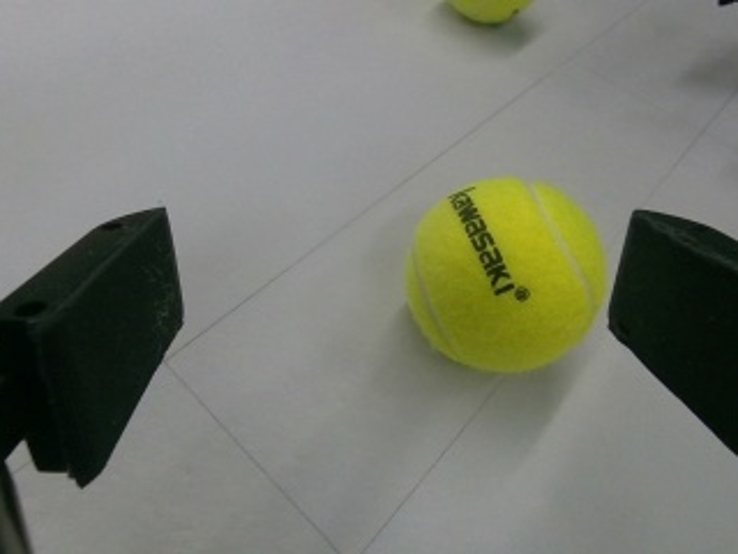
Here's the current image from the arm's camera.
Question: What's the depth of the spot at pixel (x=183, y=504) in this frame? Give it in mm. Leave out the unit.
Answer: 150

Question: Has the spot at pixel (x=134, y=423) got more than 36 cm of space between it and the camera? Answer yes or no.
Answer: no

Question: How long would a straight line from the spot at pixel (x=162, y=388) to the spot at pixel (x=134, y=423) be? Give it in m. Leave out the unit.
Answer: 0.014

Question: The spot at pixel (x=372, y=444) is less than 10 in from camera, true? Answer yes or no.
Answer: yes

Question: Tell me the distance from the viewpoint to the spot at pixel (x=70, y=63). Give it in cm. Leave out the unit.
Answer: 26.3

